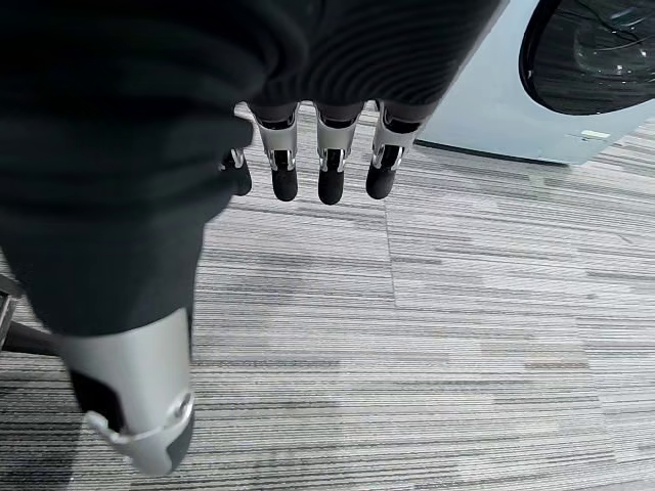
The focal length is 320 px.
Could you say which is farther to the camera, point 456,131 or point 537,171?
point 537,171

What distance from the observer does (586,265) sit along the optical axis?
0.845 metres

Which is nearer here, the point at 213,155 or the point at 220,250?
the point at 213,155

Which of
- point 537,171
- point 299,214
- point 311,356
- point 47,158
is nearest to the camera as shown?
point 47,158

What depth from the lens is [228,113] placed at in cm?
8.8

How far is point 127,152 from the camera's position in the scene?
0.075m

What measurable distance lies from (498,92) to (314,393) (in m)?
0.702

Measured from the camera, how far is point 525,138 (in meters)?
0.773

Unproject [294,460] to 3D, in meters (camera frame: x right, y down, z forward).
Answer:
(-0.030, 0.335, 0.543)

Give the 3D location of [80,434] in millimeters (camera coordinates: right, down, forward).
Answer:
(-355, 265, 495)

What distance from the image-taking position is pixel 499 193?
2.847 ft

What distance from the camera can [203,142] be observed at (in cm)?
8.5

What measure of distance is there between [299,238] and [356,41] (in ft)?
1.914

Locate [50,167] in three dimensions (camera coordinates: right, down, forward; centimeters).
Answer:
(-5.9, -2.1, 7.3)

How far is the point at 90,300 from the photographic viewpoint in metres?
0.092

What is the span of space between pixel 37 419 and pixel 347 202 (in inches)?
26.80

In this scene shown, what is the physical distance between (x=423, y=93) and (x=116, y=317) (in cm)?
14.8

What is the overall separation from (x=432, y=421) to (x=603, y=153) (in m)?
1.042

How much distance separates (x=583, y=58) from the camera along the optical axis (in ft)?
1.920

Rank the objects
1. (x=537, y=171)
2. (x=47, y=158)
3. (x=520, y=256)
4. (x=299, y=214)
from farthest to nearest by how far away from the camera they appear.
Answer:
(x=537, y=171), (x=520, y=256), (x=299, y=214), (x=47, y=158)

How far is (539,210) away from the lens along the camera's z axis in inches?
34.61

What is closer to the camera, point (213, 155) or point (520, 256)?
point (213, 155)

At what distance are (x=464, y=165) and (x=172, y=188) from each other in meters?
0.941
